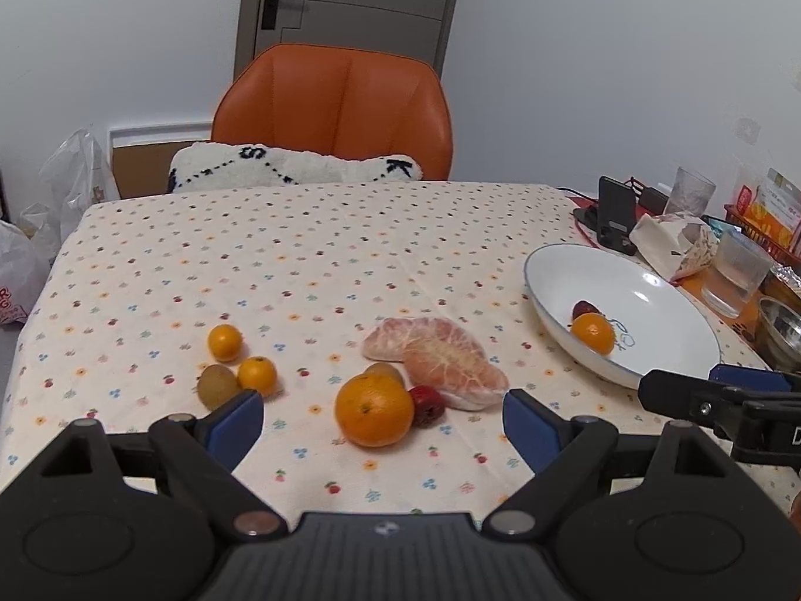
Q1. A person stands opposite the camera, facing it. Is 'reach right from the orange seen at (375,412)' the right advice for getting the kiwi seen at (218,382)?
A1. Yes.

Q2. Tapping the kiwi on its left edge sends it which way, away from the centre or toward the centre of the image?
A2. Toward the centre.

